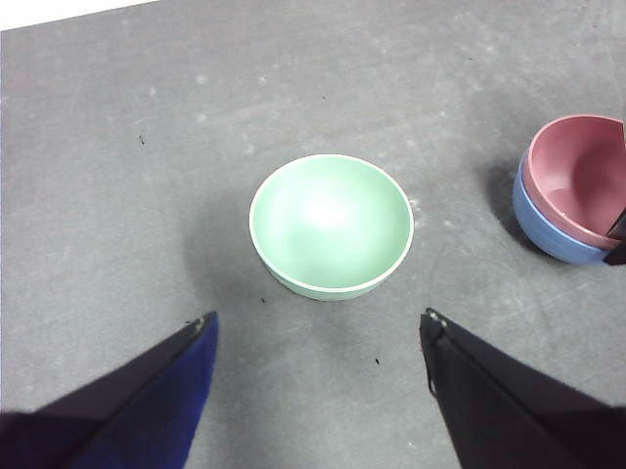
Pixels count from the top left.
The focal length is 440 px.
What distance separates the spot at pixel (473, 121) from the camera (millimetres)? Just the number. 580
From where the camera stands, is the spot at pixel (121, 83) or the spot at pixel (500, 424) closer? spot at pixel (500, 424)
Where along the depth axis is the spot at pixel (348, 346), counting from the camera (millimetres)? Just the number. 421
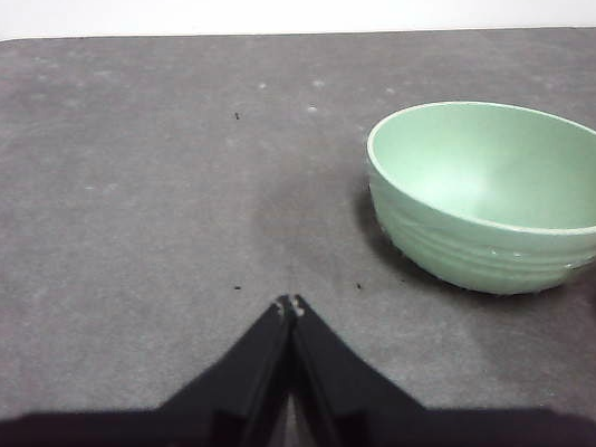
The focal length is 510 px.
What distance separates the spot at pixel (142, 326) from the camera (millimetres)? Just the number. 282
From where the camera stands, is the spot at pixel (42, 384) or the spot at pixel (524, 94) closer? spot at pixel (42, 384)
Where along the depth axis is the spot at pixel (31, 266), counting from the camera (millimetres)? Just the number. 320
